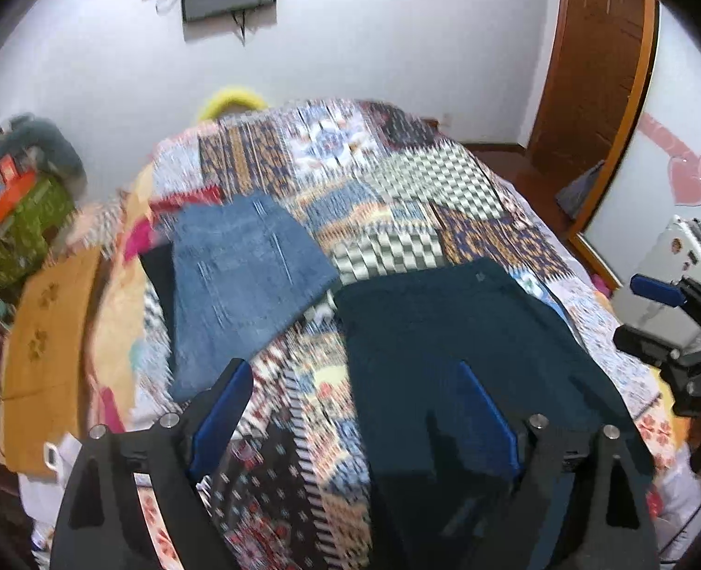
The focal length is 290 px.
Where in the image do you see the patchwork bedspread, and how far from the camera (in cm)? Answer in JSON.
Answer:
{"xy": [399, 190], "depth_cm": 40.0}

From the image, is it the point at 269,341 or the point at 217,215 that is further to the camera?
the point at 217,215

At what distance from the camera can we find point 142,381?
26.9 cm

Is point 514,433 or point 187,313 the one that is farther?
point 187,313

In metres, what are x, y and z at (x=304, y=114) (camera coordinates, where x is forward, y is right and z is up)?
(0.595, -0.112, 0.411)

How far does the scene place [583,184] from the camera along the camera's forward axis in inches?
46.19

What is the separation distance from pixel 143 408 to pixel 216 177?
43.7 cm

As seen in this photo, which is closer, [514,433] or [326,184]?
[514,433]

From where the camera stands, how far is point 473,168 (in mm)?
492

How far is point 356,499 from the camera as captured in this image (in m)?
0.15

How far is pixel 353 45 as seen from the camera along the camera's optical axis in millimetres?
1008

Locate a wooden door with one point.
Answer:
[594, 79]

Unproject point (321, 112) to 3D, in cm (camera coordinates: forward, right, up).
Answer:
(59.3, -6.9, 41.2)

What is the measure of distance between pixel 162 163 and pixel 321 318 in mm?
529

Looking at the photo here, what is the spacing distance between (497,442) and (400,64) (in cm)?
163.5

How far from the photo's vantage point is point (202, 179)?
0.49 m

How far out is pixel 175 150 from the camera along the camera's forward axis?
49.5 centimetres

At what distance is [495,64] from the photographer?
1246 millimetres

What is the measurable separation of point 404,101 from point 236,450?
66.56 inches
